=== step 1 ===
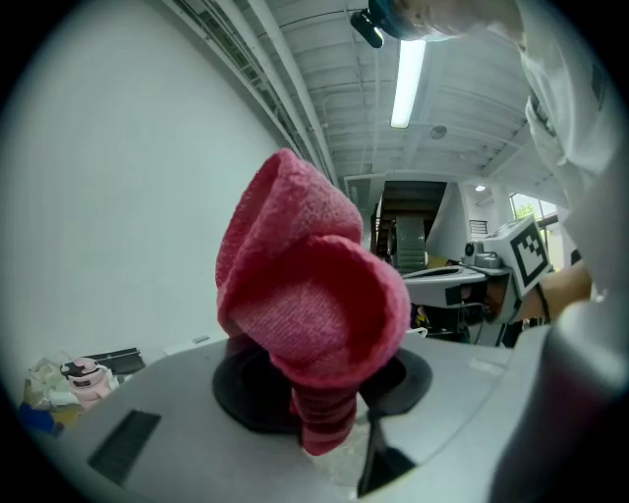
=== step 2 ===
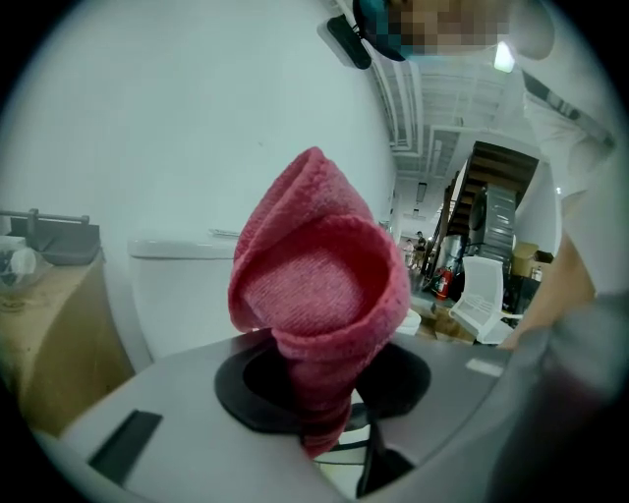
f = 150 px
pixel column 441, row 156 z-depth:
2.0 m.
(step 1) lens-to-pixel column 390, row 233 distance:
2.6 m.
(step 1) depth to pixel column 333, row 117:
1.5 m.
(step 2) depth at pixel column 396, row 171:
3.1 m.
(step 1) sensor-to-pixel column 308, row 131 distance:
1.5 m.
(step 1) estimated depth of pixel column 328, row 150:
1.8 m.
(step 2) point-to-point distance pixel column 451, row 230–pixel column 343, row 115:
3.7 m.
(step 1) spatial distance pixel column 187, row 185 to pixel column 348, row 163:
2.5 m.
